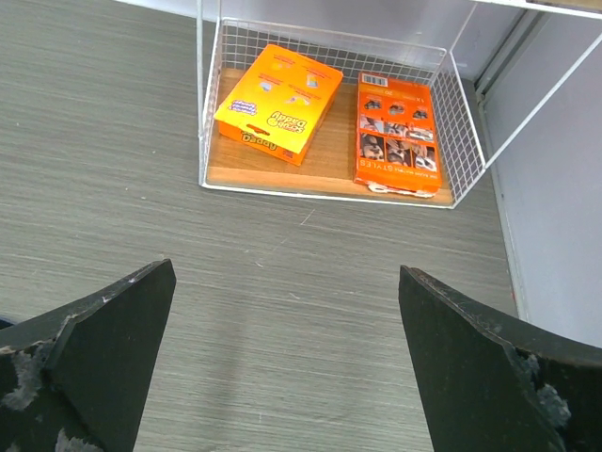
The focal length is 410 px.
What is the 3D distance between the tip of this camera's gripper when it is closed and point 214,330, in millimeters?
248

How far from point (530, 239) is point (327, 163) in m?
0.254

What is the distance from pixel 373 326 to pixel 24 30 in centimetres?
57.9

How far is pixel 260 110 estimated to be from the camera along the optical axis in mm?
449

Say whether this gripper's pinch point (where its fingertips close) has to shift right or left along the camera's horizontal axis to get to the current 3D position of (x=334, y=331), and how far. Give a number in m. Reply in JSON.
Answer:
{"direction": "right", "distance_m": 0.038}

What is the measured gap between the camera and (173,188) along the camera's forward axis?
443 mm

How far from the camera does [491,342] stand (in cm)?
8.1

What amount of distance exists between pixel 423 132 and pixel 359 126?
0.082 m

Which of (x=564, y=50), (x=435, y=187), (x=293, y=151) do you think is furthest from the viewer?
(x=564, y=50)

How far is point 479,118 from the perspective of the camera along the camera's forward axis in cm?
62.5

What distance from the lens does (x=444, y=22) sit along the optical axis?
0.601 meters

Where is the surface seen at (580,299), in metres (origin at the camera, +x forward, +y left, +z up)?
(0.398, -0.272, -0.072)

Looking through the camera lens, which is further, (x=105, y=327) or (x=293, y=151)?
(x=293, y=151)

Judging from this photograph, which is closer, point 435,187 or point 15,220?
point 15,220

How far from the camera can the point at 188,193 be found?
1.456ft

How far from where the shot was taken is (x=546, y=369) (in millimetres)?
64

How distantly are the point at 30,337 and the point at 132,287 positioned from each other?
3.6 centimetres

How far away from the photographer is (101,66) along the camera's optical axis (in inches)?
20.41

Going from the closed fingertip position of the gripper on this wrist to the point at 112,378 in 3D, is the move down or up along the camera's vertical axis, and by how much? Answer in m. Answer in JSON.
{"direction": "down", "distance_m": 0.021}

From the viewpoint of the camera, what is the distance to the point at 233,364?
36.1 centimetres

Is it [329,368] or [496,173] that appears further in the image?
[496,173]

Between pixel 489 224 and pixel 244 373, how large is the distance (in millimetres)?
339

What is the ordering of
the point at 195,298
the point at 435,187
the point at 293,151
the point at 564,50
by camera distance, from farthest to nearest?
the point at 564,50 > the point at 435,187 > the point at 293,151 > the point at 195,298

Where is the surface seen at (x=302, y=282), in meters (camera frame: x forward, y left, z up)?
(0.414, -0.001, -0.058)

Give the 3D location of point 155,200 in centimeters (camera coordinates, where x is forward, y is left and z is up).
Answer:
(43.2, 15.6, 2.8)

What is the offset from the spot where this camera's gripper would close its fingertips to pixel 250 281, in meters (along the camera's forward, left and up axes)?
(0.255, 0.044, -0.037)
